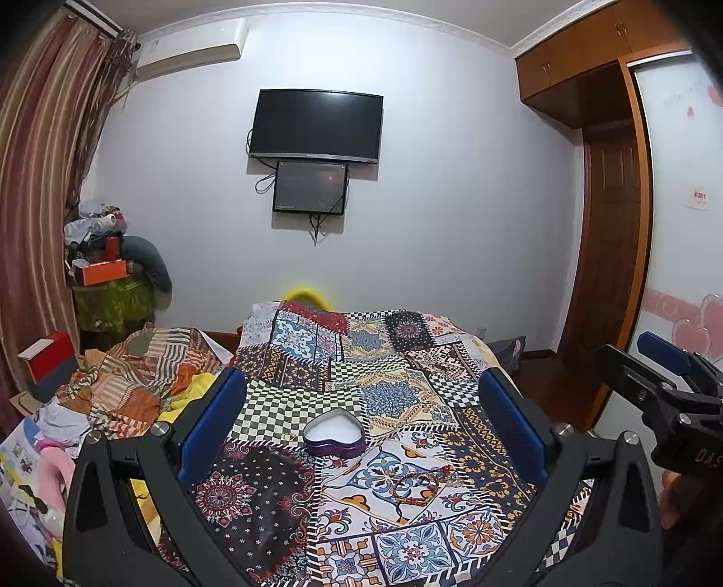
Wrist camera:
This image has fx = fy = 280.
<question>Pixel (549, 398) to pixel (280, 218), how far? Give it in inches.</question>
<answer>80.2 in</answer>
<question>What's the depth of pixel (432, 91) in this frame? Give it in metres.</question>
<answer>1.400 m</answer>
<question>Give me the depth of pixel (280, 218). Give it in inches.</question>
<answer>59.1 in</answer>
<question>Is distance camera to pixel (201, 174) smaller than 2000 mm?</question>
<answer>yep</answer>
